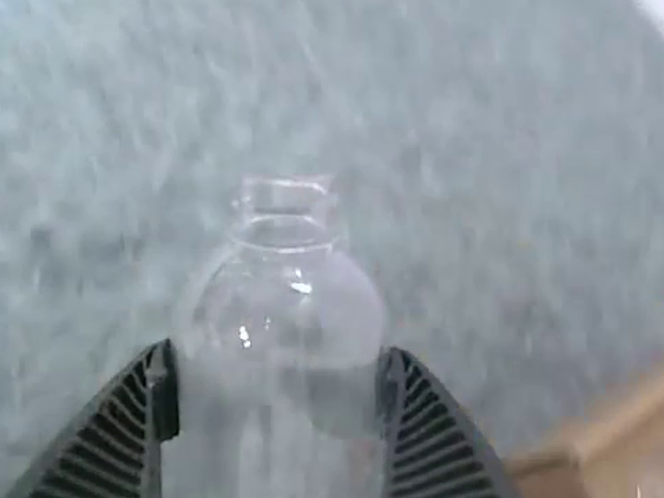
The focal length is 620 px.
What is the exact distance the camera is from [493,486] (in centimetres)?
9.1

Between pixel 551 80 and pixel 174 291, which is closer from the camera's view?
pixel 174 291

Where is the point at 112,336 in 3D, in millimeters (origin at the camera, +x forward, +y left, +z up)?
(213, 76, -30)

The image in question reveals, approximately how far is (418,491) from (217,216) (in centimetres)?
17.2

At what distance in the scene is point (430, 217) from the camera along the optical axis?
28.0cm

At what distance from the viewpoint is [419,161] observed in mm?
293

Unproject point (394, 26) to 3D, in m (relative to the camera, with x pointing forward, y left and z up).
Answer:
(0.333, -0.033, 0.117)

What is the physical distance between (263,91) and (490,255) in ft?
0.412

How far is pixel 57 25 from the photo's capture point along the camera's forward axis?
0.263 metres

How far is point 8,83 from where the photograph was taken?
24.5 cm

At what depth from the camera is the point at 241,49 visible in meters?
0.290

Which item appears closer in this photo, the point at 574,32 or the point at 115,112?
the point at 115,112

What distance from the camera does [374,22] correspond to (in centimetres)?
33.0

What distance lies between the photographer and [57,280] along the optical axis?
0.709 ft

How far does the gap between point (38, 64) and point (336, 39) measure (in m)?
0.141

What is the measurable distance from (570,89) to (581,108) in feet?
0.043

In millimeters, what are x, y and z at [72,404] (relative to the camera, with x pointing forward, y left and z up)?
(200, 85, -51)

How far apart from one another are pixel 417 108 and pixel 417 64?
0.099 feet

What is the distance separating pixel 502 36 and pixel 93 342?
0.270m

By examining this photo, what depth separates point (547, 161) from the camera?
1.046 feet

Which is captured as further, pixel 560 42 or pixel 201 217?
pixel 560 42
